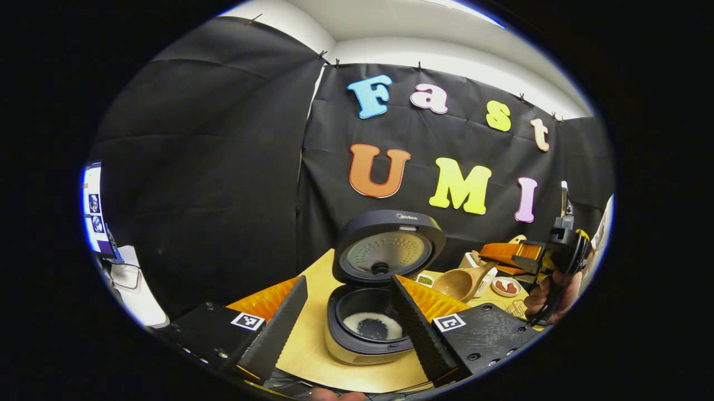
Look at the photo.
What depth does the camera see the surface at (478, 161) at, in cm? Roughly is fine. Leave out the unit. 78
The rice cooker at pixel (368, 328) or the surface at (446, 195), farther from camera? surface at (446, 195)
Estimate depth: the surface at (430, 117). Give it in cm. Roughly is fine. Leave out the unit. 81
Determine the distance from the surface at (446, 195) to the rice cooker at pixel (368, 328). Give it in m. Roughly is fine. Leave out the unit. 0.78
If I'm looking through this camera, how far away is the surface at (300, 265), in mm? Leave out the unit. 1047
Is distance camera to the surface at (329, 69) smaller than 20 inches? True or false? false
